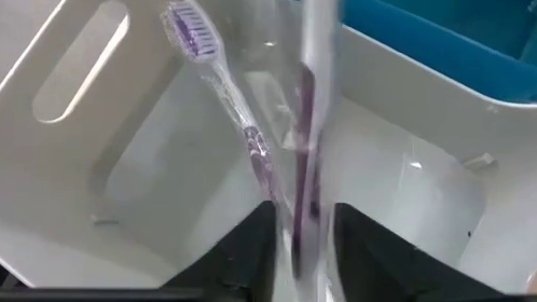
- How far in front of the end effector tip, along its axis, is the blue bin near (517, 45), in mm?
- The blue bin near (517, 45) is 106 mm ahead.
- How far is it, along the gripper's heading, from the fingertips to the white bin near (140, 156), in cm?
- 8.8 cm more.
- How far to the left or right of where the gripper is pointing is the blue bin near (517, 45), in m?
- From here, 0.124 m to the right.
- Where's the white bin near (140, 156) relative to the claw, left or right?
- Left.
